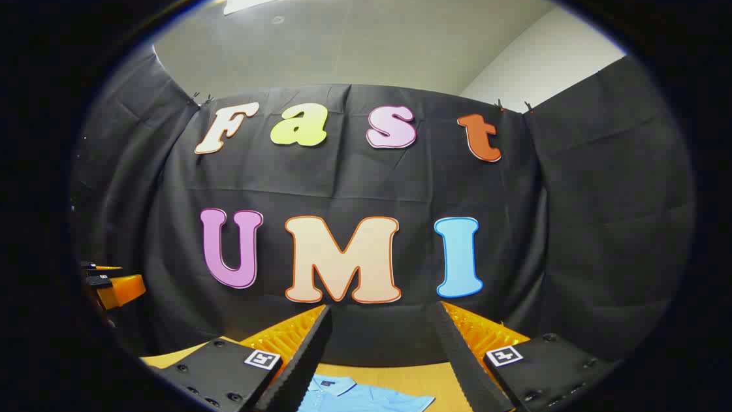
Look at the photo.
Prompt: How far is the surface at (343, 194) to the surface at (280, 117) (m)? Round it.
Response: Around 0.50 metres, point to point.

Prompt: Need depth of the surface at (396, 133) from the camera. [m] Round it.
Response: Close to 0.80 metres.

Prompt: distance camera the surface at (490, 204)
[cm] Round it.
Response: Estimated at 69 centimetres.

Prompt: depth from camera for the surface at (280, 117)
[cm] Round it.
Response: Somewhere near 78 centimetres.

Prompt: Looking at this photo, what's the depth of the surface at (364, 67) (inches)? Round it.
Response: Estimated at 89 inches.

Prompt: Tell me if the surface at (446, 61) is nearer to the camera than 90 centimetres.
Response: no

